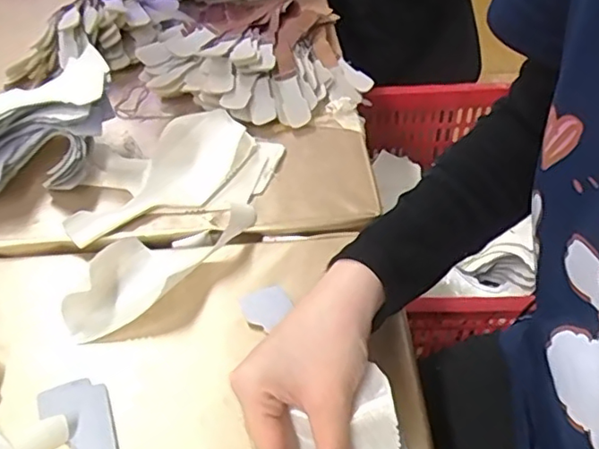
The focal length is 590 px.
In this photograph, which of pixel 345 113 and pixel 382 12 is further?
pixel 382 12

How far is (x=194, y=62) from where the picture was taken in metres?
0.60

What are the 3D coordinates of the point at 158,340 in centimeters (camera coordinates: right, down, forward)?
(-10.0, 8.3, 41.6)

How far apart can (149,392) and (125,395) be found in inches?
0.61

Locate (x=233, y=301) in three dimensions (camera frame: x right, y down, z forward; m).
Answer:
(-0.049, 0.058, 0.436)

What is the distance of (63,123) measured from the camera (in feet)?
1.67

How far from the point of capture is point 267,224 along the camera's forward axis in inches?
19.13

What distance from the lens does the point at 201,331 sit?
0.42 meters

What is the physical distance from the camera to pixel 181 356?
1.331 ft

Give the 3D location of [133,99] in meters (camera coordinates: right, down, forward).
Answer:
(-0.170, -0.127, 0.607)

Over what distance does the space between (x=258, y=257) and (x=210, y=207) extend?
2.49 inches

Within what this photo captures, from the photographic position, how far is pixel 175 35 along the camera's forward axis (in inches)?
24.89

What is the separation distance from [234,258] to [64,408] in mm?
164

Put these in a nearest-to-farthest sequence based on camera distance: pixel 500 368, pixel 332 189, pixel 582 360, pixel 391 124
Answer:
pixel 582 360 < pixel 500 368 < pixel 332 189 < pixel 391 124

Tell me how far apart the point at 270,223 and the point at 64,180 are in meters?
0.18

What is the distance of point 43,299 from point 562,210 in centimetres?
36.1

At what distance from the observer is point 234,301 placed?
0.44 meters

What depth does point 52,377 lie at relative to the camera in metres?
0.39

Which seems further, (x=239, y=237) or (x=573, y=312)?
(x=239, y=237)

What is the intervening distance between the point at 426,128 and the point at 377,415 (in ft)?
2.24

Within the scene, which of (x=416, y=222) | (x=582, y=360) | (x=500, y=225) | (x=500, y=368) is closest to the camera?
(x=582, y=360)

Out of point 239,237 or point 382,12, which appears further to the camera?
point 382,12

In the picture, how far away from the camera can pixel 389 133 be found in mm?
954
